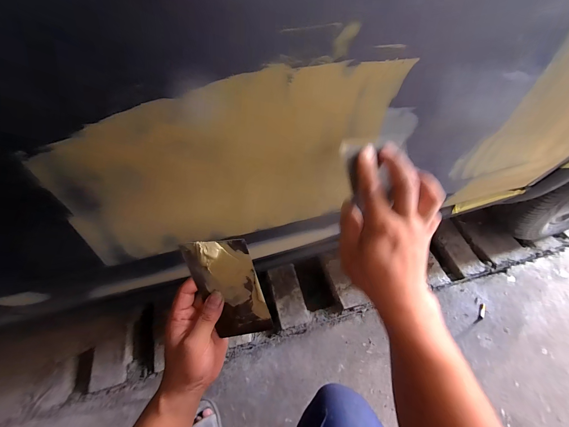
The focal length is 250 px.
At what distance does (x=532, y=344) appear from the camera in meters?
0.774

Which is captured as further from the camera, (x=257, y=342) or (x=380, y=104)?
(x=257, y=342)

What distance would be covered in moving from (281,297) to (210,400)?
1.163 feet

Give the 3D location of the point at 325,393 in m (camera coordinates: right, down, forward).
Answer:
(0.083, 0.369, 0.512)

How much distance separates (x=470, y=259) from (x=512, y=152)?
744 mm

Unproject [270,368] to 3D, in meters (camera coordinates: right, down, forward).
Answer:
(-0.044, 0.473, 0.762)

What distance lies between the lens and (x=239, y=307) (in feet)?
0.986

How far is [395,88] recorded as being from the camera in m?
0.248

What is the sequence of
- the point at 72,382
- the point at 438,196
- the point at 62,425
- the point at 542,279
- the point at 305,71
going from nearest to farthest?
the point at 305,71
the point at 438,196
the point at 62,425
the point at 72,382
the point at 542,279

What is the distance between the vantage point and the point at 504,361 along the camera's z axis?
0.745 m

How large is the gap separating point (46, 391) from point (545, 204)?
1562 millimetres

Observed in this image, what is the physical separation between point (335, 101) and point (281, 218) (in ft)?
0.555

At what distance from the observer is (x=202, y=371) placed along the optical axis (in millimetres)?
267

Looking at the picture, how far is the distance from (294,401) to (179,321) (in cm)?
60.8

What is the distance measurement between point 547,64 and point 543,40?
0.089ft

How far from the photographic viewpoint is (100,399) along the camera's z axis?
73.8 centimetres

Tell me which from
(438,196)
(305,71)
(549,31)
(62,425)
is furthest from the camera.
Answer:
(62,425)

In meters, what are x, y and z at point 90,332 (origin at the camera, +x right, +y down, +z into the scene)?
(-0.629, 0.387, 0.809)

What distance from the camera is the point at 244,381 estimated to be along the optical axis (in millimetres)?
738

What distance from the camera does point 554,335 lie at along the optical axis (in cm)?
78.8

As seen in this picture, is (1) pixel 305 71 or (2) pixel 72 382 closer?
(1) pixel 305 71

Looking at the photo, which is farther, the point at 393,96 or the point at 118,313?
the point at 118,313

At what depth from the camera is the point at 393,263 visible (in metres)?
0.224
